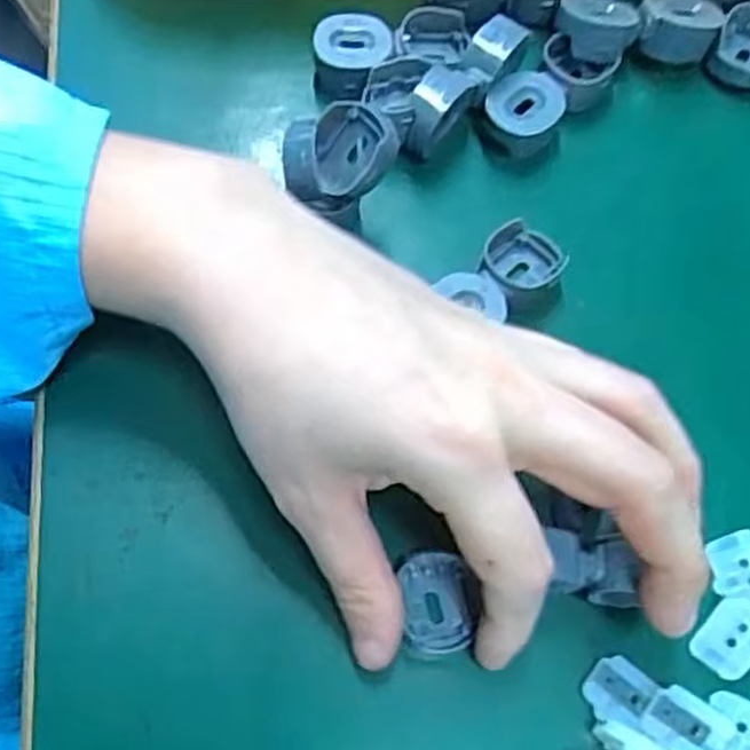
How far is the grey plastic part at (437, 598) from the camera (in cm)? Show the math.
Endpoints: (437, 551), (437, 658)
Actual span ≈ 3.1 cm
Span in pixels = 658 − 551 = 107 px
Focal length ≈ 840 px
Distance = focal length × actual span / span in pixels = 840 × 3.1 / 107 = 24.3 cm
